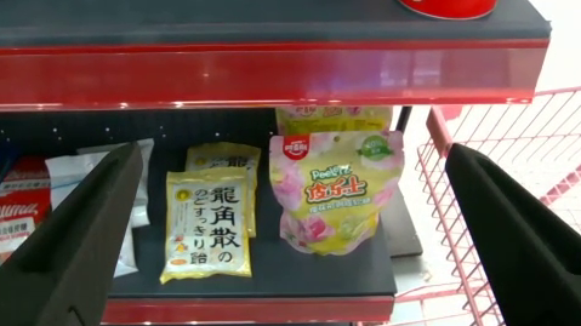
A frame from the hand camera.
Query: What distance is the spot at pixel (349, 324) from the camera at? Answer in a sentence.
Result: The spot at pixel (349, 324) lies at roughly 97.6 cm from the camera.
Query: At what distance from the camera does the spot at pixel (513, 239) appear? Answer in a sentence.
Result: Along the camera's viewing axis, the spot at pixel (513, 239) is 9.6 cm out.
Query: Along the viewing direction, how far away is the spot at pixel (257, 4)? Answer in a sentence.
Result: From the viewpoint of this photo, the spot at pixel (257, 4) is 26.9 cm away.
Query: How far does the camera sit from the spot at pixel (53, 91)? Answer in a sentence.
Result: The depth of the spot at pixel (53, 91) is 24.1 cm.
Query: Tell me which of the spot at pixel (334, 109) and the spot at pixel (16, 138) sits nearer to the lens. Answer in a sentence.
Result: Checking the spot at pixel (334, 109) against the spot at pixel (16, 138), the one with less depth is the spot at pixel (334, 109).
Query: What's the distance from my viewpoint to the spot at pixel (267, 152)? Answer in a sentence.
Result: The range from the camera to the spot at pixel (267, 152) is 77.3 cm.
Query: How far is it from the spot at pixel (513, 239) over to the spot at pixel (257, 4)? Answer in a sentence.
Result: Going straight from the spot at pixel (513, 239) to the spot at pixel (257, 4) covers 22.7 cm.
